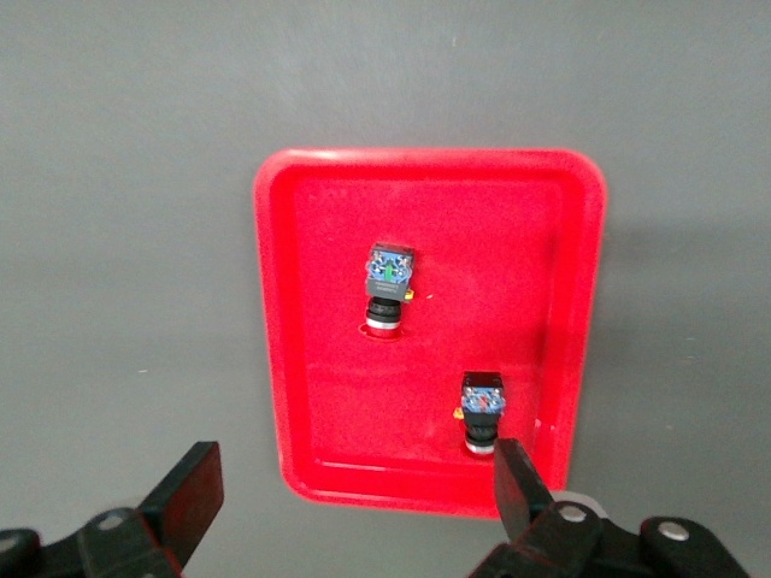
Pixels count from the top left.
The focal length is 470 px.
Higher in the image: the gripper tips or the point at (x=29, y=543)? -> In the image, the gripper tips appear higher than the point at (x=29, y=543).
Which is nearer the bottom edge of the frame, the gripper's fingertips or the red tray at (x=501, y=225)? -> The gripper's fingertips are closer to the bottom edge than the red tray at (x=501, y=225).
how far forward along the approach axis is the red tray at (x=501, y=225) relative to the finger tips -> Around 21.1 centimeters forward.
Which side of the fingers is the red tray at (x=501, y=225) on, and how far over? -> That's 9.8 centimeters right.
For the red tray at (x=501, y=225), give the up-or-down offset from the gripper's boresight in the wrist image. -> Shift 9.8 centimeters up to line up.
